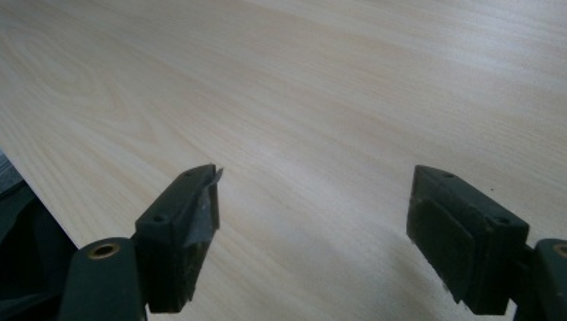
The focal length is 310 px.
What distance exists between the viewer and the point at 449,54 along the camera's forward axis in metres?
0.168

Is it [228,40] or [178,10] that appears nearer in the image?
[228,40]

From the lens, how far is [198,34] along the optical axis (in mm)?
227

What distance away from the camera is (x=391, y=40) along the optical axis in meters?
0.184

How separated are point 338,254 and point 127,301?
0.289ft

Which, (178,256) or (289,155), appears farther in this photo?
(289,155)

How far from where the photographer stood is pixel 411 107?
0.154 metres

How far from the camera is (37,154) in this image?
191mm

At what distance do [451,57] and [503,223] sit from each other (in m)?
0.134

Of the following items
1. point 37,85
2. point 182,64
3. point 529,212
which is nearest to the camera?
point 529,212

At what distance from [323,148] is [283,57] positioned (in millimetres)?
75

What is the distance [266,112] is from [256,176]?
4.1cm

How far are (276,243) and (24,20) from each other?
0.344 metres

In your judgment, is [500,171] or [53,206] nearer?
[500,171]

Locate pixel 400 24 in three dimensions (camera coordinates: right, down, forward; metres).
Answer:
(0.072, -0.084, 0.190)

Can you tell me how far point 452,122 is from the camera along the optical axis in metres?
0.145

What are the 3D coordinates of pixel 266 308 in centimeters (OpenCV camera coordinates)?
(-0.7, 5.7, 11.7)

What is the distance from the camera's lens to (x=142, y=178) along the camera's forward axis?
0.164m

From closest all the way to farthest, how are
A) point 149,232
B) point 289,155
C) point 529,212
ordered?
point 149,232 < point 529,212 < point 289,155

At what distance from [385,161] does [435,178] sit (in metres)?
0.060

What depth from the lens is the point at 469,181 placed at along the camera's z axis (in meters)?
0.128

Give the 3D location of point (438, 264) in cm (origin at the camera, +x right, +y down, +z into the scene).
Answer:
(4.0, 2.7, 8.0)

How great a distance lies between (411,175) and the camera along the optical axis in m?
0.135
